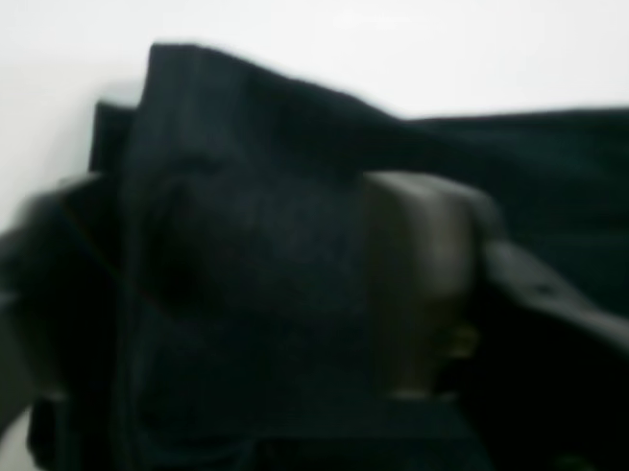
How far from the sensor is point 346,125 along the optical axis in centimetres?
16.3

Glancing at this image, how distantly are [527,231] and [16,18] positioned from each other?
20.4 cm

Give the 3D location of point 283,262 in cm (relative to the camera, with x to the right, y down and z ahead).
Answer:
(-1.0, 0.8, 15.3)

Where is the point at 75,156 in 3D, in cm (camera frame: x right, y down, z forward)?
(-9.1, -3.0, 18.8)

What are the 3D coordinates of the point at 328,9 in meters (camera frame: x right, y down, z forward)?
(0.005, -0.086, 0.200)

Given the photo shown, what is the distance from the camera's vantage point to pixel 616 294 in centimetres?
16.4

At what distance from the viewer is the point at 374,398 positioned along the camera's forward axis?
0.15 m

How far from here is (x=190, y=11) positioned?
0.20 metres

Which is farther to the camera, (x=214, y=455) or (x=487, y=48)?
(x=487, y=48)

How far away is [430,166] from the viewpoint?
16.5 cm

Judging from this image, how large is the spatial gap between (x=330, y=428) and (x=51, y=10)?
187 mm

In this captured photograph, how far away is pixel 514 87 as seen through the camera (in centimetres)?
19.8

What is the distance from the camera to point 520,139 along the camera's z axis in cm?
16.8

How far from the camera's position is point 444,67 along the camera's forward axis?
0.20 metres

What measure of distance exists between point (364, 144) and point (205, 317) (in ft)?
0.23

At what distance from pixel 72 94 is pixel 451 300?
17.0 centimetres

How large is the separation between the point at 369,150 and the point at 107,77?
4.18 inches

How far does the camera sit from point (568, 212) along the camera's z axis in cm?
16.7

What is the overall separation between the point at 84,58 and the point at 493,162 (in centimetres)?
15.3
